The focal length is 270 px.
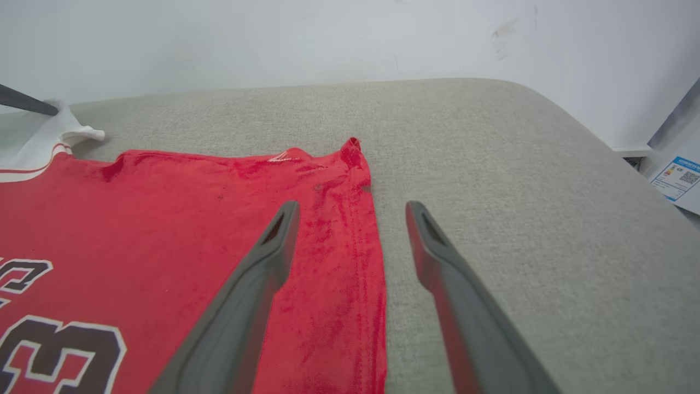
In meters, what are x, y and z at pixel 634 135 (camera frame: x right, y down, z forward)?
(0.757, -0.154, 0.671)

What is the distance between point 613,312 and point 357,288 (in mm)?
151

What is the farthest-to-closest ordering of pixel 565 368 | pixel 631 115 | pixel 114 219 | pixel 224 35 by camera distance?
pixel 631 115 → pixel 224 35 → pixel 114 219 → pixel 565 368

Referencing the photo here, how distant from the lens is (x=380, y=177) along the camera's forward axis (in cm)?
22.6

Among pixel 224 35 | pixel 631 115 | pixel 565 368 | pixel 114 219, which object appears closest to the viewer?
pixel 565 368

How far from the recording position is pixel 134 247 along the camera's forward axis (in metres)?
0.176

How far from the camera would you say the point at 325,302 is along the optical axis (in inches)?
5.95

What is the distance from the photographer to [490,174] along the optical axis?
0.743 ft

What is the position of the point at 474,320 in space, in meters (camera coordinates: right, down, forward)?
(0.030, 0.030, 0.063)

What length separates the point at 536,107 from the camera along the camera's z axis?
325 millimetres

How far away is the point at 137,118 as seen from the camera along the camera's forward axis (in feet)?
1.060

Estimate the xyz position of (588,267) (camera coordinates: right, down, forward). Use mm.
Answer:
(155, 48, 166)

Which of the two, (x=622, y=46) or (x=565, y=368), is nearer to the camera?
(x=565, y=368)

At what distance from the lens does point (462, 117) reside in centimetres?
29.7

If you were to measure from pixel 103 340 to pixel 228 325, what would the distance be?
0.138 m

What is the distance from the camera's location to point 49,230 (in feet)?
0.615

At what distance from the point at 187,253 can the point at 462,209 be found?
0.636 ft

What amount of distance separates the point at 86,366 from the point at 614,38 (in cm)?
88.2

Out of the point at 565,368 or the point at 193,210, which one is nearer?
the point at 565,368

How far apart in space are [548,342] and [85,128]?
43.0cm

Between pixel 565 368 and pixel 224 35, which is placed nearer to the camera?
pixel 565 368

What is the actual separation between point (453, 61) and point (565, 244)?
18.99 inches

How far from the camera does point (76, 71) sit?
1.740 feet
